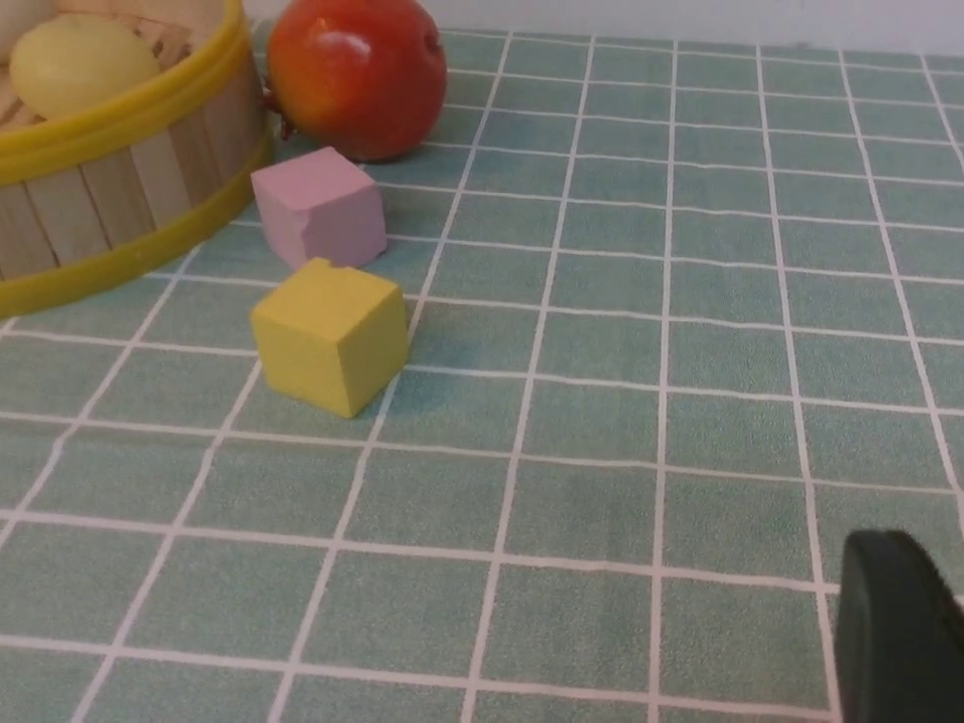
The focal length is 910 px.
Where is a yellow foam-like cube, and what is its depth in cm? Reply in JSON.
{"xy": [328, 319], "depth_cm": 29.3}
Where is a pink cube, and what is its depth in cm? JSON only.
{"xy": [315, 192], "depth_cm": 34.7}
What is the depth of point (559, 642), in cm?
25.2
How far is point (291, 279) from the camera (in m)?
0.31
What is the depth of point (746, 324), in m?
0.36
